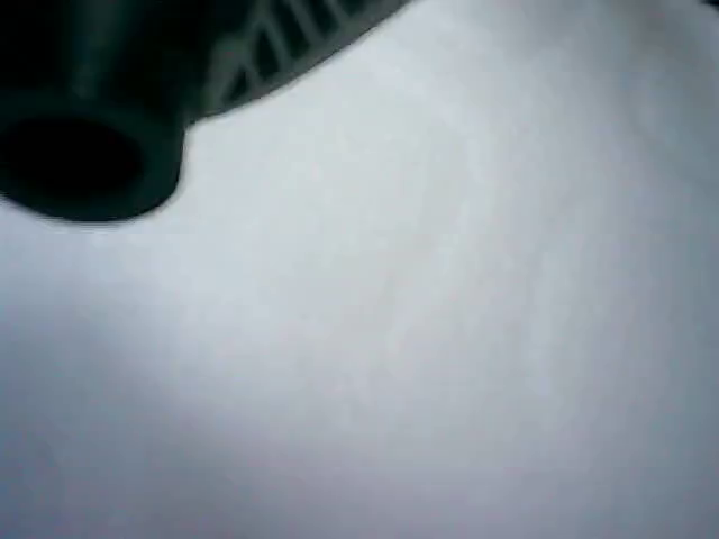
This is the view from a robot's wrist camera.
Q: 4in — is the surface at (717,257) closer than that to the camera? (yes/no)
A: no
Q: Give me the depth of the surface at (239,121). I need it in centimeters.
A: 16cm
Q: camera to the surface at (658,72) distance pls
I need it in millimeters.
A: 141mm
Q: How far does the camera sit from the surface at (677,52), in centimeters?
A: 14cm
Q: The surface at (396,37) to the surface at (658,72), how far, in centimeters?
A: 7cm
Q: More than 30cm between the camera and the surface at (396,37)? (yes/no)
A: no
